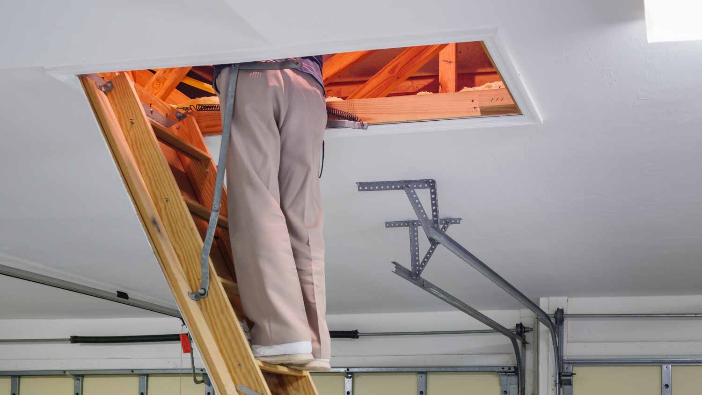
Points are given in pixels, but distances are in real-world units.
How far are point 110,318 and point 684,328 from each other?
16.9ft

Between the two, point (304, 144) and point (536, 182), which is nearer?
point (304, 144)

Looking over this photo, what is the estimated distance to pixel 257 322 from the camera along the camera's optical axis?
93.7 inches

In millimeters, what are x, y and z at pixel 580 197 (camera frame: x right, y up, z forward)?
(1176, 1, 3752)

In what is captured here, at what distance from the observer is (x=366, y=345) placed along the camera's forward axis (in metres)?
6.51

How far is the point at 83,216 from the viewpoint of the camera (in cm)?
426

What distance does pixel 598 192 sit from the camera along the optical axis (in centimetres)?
367

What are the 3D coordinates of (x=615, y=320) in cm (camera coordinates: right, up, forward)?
(208, -97, 575)

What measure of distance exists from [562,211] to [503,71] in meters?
1.60

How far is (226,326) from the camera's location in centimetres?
239

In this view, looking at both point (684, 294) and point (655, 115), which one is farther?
point (684, 294)

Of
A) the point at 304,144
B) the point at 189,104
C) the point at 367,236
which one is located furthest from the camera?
the point at 367,236

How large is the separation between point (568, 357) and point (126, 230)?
3495mm

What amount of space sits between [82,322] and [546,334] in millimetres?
4430

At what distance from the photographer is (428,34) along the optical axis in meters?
2.20

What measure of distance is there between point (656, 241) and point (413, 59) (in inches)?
75.7

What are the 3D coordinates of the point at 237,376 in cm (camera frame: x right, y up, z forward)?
(-37, -58, 235)

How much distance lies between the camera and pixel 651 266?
16.1ft

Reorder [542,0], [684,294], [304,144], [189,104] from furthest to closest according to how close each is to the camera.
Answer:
[684,294] > [189,104] > [304,144] > [542,0]

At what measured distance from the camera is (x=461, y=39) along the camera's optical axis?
2.24 meters

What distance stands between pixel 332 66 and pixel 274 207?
1.59m

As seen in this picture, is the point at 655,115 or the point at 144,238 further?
the point at 144,238

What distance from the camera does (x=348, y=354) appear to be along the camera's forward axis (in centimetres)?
650
